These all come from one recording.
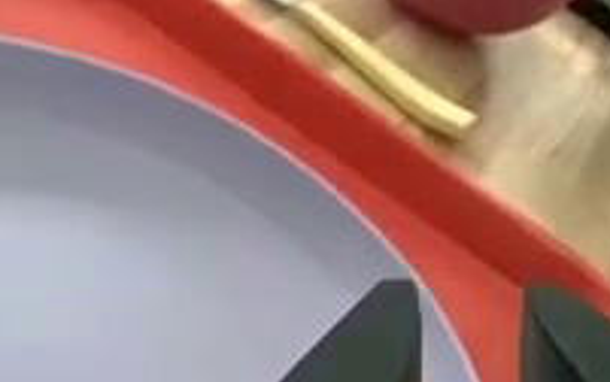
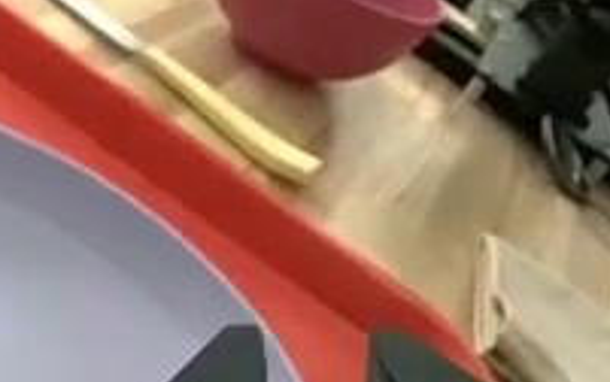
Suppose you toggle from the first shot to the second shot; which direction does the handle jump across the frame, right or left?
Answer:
left
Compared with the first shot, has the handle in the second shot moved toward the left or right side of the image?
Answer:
left
